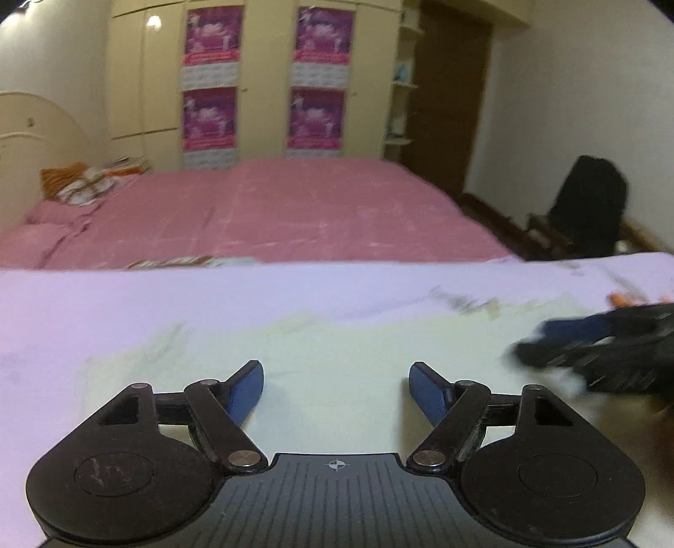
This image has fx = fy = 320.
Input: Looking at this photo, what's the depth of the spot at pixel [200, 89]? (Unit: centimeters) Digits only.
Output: 165.4
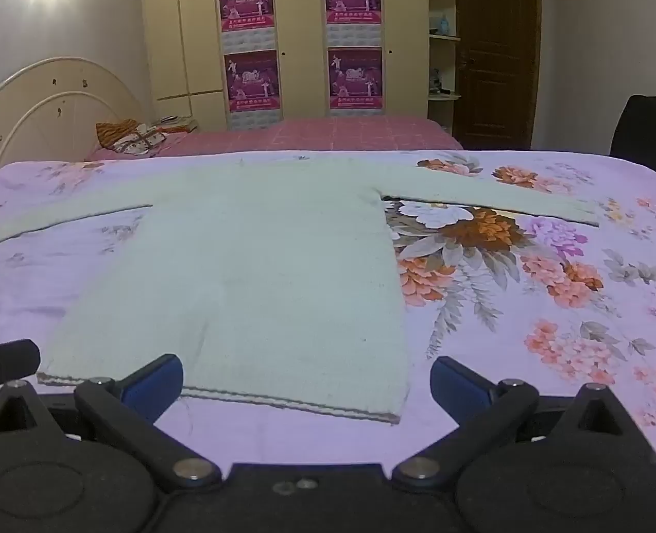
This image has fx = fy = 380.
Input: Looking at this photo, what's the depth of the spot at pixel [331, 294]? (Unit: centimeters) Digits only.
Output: 39.2
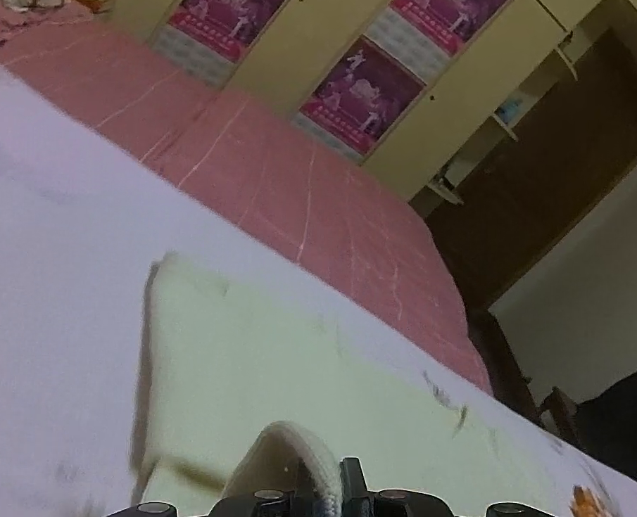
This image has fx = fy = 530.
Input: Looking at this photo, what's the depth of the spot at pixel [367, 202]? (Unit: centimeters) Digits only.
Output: 176.7
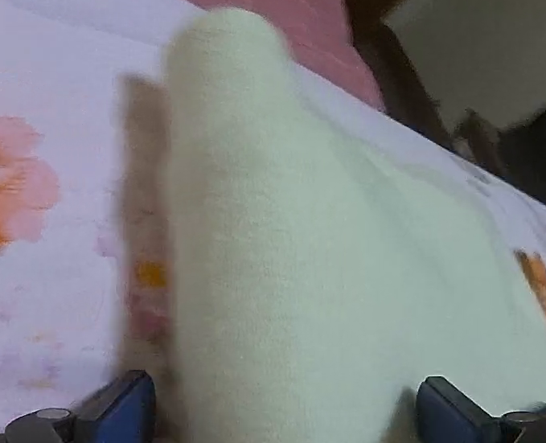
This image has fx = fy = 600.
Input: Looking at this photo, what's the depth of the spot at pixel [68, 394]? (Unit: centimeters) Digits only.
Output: 13.0
